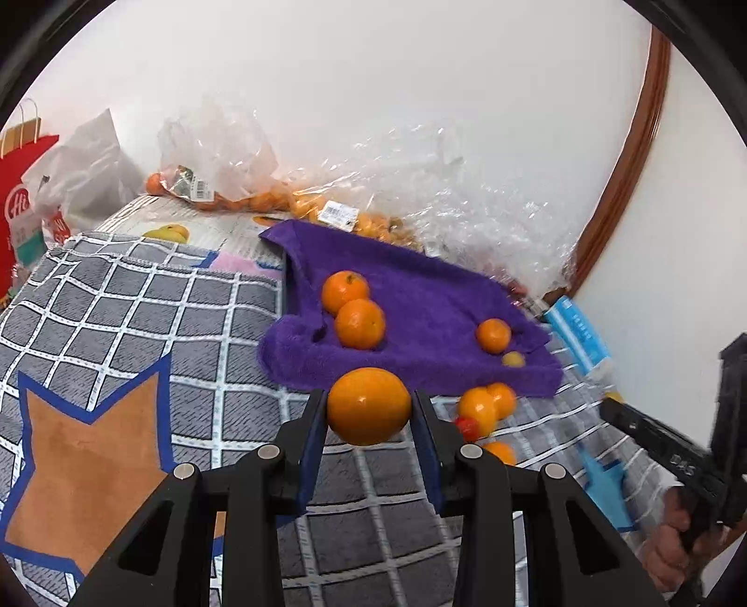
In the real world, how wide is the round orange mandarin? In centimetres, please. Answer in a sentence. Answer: A grasp on the round orange mandarin requires a jaw opening of about 3.3 centimetres.
